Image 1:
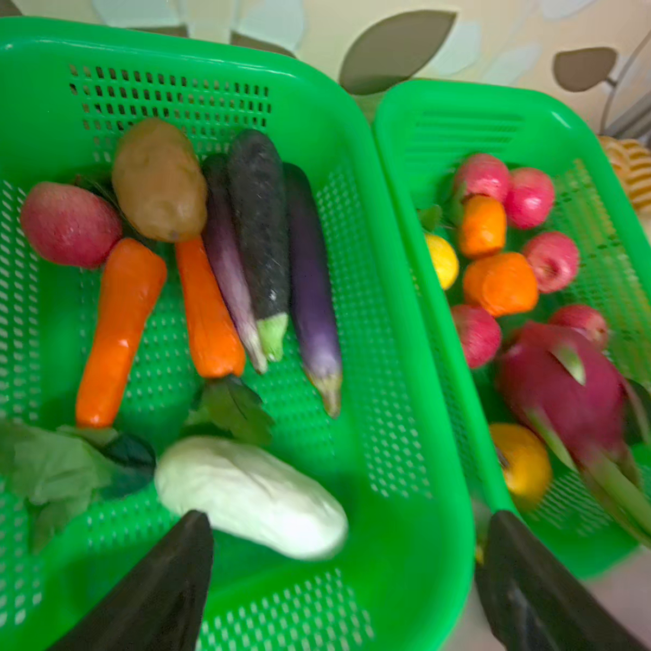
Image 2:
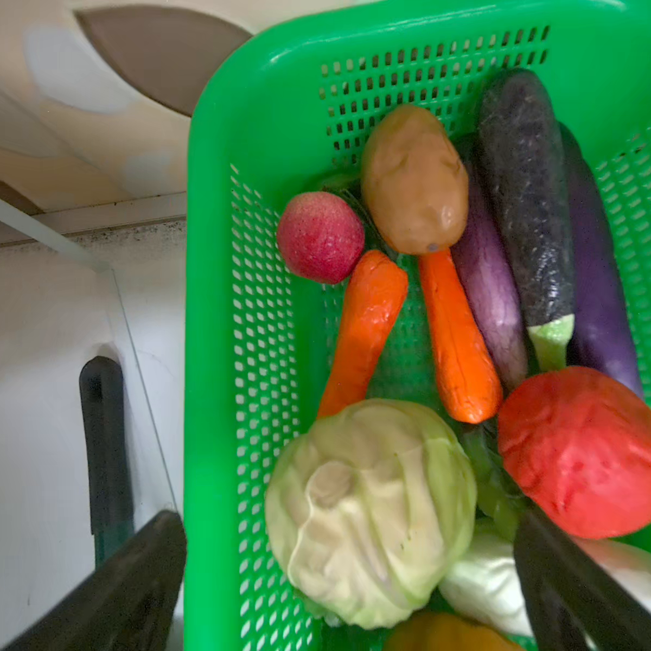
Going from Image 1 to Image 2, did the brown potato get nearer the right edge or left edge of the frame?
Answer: right edge
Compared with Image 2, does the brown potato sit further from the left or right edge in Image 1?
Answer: right
